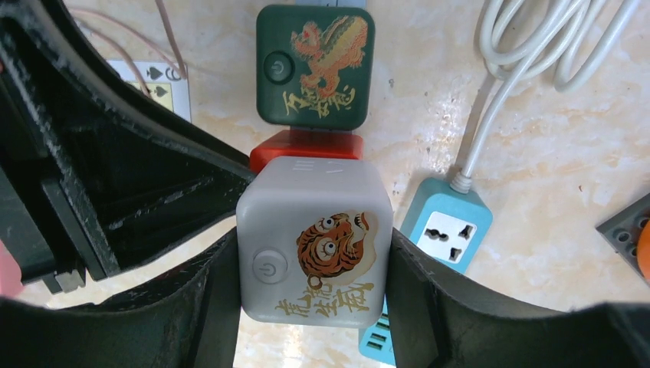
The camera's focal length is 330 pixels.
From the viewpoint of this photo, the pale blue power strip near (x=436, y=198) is 9.0 in away.
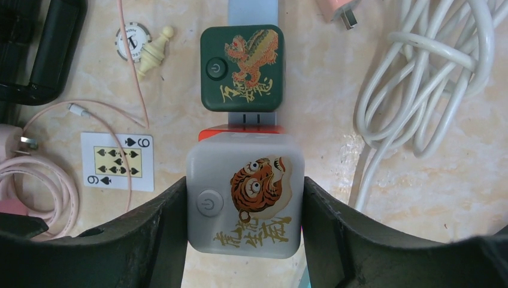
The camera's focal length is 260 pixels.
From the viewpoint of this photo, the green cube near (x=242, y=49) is 6.6 in away.
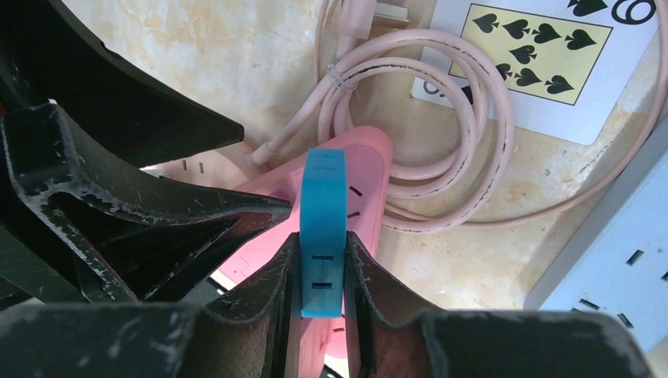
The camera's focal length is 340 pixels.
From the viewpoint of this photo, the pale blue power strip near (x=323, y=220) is 4.6 in away.
